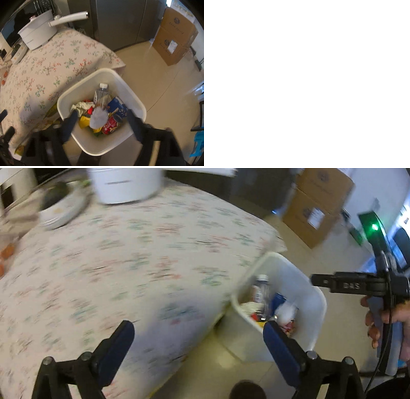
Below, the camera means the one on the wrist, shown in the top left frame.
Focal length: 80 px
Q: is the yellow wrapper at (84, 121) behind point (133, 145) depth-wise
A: no
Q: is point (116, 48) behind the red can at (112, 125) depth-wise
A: yes
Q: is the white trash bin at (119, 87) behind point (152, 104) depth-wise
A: no
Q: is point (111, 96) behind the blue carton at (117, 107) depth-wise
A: yes
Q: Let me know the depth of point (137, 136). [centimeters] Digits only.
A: 6.8
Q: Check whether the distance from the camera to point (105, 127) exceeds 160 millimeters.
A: yes
